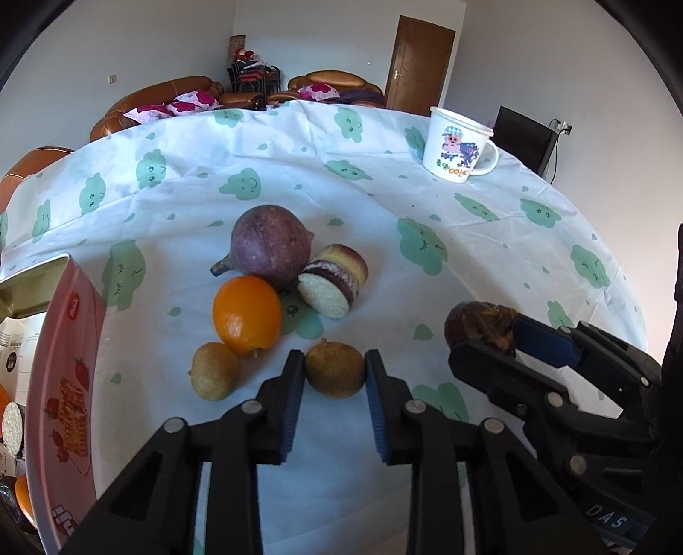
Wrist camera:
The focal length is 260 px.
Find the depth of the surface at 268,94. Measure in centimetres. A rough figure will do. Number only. 293
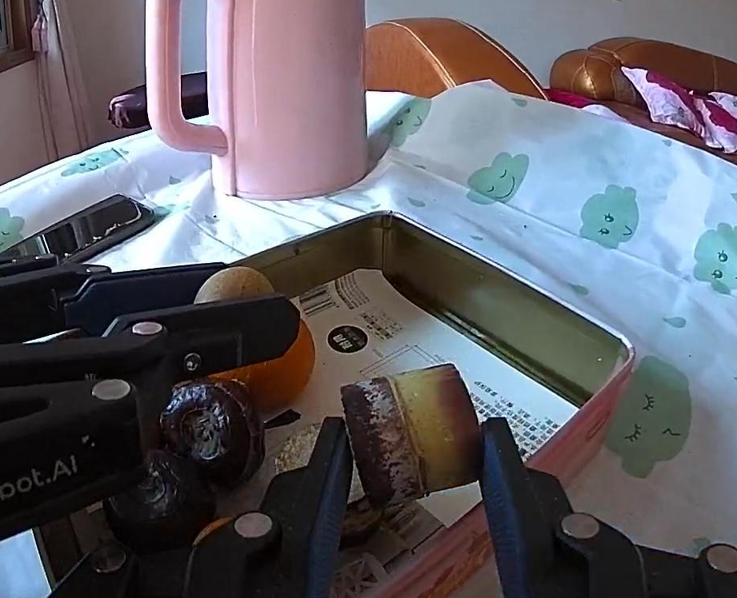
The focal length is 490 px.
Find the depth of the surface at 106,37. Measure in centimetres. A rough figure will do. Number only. 178
